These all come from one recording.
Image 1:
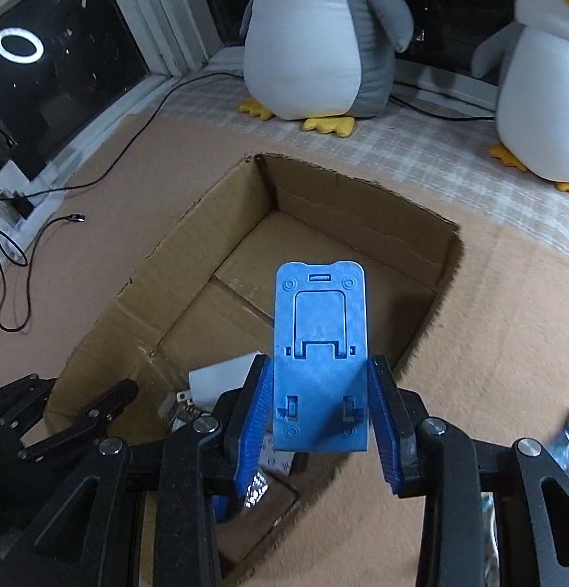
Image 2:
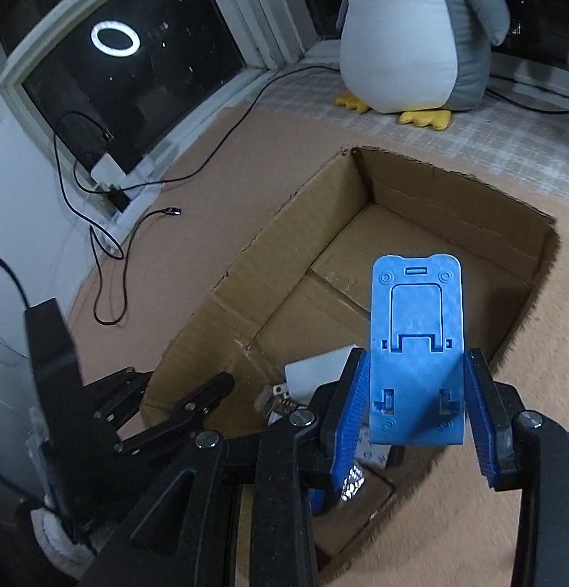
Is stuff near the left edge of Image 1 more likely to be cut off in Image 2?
No
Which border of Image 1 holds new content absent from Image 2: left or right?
Right
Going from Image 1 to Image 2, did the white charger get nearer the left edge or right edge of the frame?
Right edge
